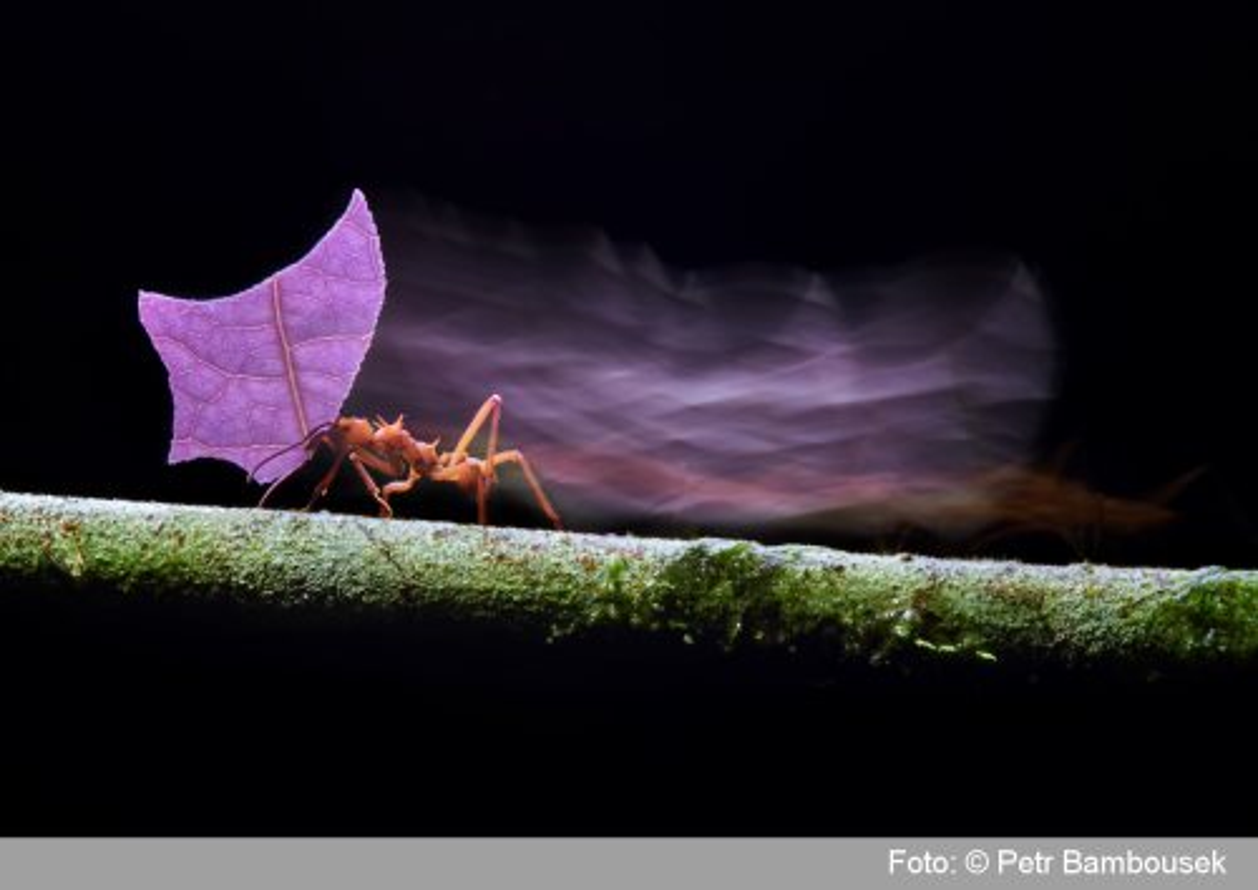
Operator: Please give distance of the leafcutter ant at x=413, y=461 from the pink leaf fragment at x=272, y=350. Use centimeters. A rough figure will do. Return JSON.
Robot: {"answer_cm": 1}
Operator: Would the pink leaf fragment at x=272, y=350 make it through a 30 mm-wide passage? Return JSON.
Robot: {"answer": true}
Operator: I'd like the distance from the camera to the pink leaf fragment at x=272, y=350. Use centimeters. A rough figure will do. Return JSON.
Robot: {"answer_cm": 9}
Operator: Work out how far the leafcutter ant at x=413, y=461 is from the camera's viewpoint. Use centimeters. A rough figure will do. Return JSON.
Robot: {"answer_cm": 9}
